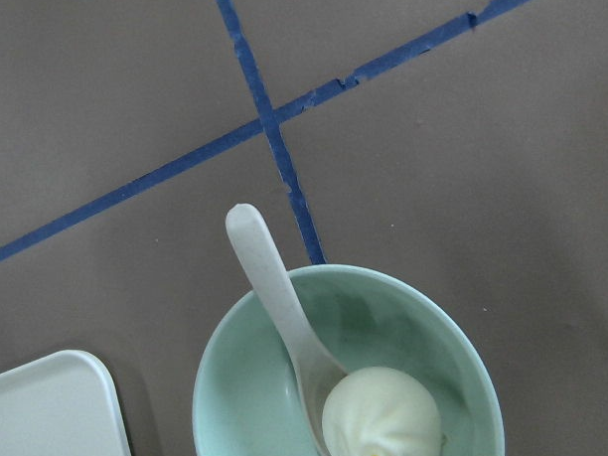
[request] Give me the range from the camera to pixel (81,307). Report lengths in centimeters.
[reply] 31.1 centimeters.
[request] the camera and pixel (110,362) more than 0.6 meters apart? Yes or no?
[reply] No.
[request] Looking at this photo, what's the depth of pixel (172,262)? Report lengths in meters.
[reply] 0.292 meters.
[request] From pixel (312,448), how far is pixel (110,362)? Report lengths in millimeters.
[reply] 144 millimeters.
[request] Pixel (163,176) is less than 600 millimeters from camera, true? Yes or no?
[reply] Yes.
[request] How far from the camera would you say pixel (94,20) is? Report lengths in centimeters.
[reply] 32.9 centimeters.
